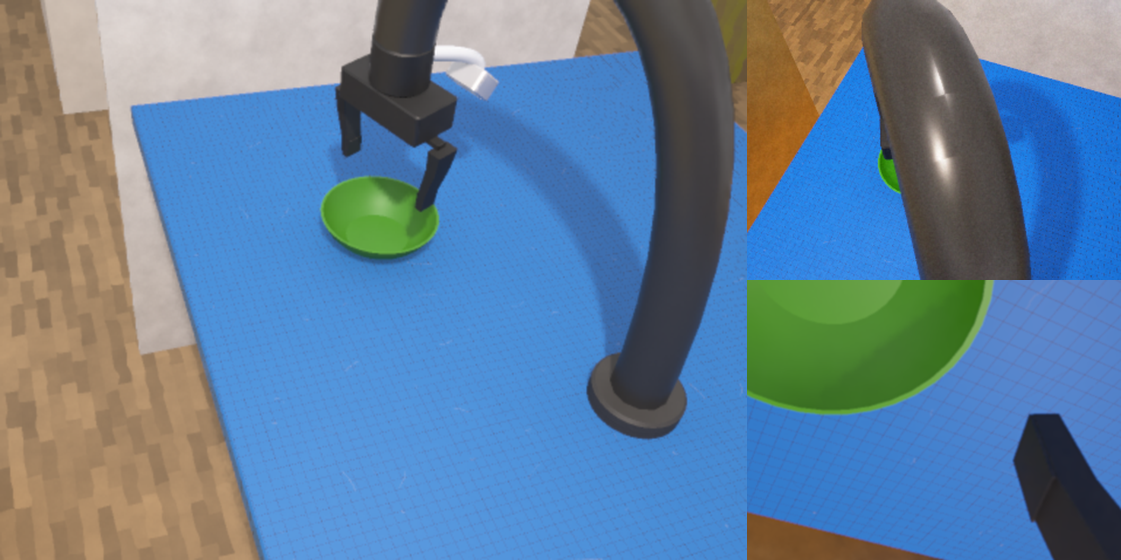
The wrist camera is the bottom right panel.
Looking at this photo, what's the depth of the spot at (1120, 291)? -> Roughly 19.7 cm
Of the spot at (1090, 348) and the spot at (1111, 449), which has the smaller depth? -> The spot at (1090, 348)
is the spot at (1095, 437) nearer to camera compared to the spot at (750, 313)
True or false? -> False
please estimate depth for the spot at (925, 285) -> Roughly 17.3 cm
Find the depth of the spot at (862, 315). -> Roughly 18.8 cm
